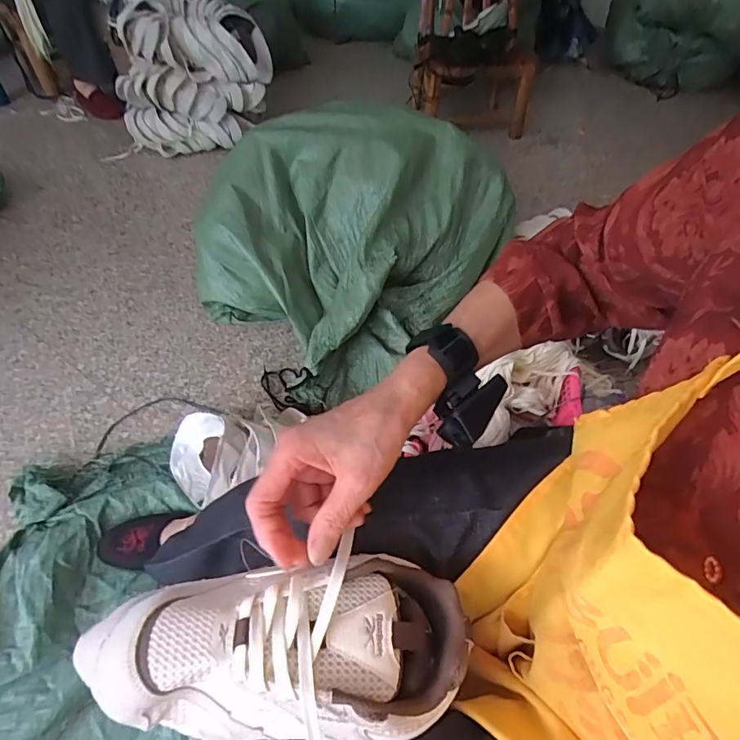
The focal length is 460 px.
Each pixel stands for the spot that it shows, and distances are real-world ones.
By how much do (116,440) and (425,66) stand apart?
1.03m

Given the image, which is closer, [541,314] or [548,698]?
[548,698]

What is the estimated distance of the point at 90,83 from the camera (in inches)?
47.84

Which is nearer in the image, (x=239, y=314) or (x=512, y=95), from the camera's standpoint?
(x=239, y=314)

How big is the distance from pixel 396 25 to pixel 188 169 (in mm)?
605

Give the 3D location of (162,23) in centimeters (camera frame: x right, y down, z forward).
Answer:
(-37.7, -63.1, 83.5)

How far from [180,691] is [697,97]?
5.780ft

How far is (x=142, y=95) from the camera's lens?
1.05 meters

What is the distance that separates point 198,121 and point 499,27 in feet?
2.41

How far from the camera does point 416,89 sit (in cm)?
112.5

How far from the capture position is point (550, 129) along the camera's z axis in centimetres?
127.0

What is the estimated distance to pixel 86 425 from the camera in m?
0.86

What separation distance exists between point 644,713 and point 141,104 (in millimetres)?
1348

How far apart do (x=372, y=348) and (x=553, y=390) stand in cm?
35.4

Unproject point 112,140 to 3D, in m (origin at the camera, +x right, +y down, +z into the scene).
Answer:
(-0.665, -0.594, 1.184)

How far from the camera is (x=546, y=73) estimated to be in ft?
4.30

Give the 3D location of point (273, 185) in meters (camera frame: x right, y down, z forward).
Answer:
(-0.184, -0.352, 0.872)

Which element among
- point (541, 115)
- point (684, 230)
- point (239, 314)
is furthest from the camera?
point (541, 115)

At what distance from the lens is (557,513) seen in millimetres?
367

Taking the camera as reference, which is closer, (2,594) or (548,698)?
(548,698)

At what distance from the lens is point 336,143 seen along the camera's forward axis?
82.2cm

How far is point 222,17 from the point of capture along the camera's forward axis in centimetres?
85.1

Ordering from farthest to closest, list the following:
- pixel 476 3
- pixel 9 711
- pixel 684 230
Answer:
pixel 476 3
pixel 9 711
pixel 684 230
